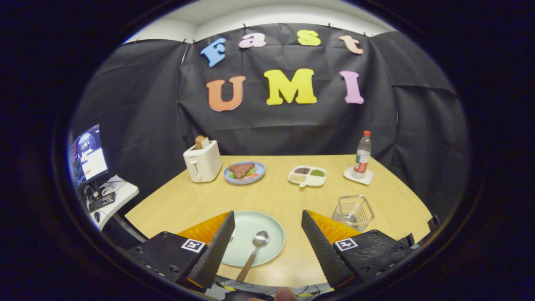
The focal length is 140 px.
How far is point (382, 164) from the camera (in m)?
0.84
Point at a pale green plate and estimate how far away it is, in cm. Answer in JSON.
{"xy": [267, 228], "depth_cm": 27.9}
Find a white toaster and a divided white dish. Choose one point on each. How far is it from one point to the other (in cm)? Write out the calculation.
White toaster: pixel (202, 161), depth ≈ 49.6 cm
Divided white dish: pixel (308, 175), depth ≈ 53.6 cm
Difference across the image ≈ 43.7 cm
Depth difference = 53.6 - 49.6 = 4.0 cm
Straight-line distance = √(difference across the image² + depth difference²) = √(43.7² + 4.0²) = 43.9 cm
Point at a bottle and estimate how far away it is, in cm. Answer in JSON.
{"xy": [363, 156], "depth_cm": 45.3}
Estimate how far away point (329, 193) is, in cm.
42.3
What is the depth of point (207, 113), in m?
0.90
